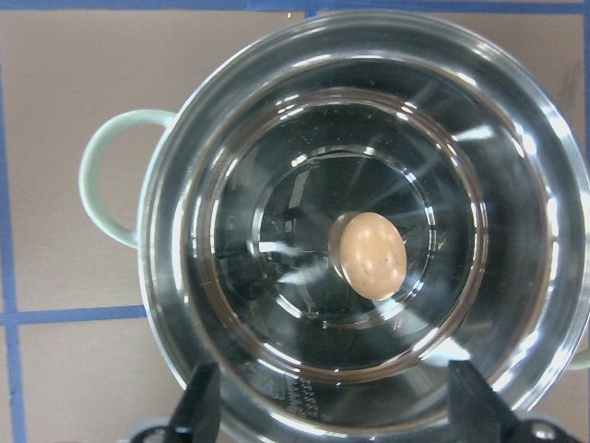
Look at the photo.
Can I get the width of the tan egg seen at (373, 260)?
Roughly 4.1 cm
